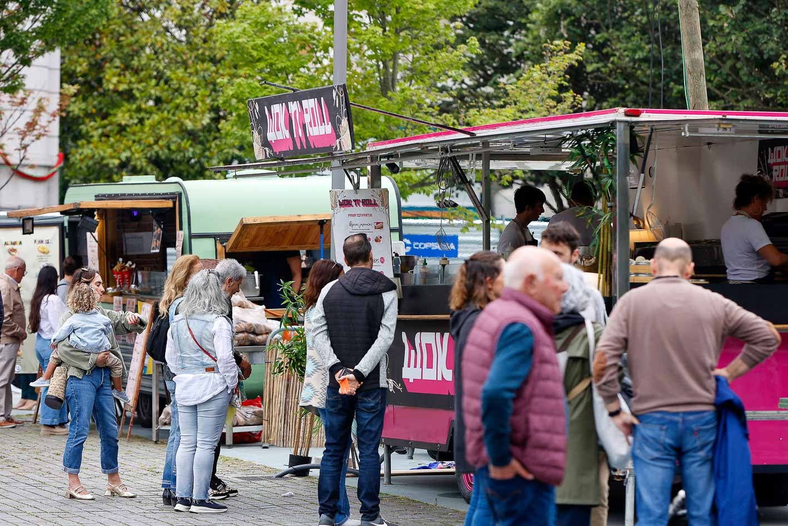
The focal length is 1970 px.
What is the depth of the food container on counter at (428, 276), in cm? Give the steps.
Edge pixels: (413, 274), (440, 274)
Physical size: about 21.8 cm
Apparent size = 440 - 413 = 27 px
Distance = focal length * physical size / apparent size = 1970 * 21.8 / 27 = 1590.6 cm
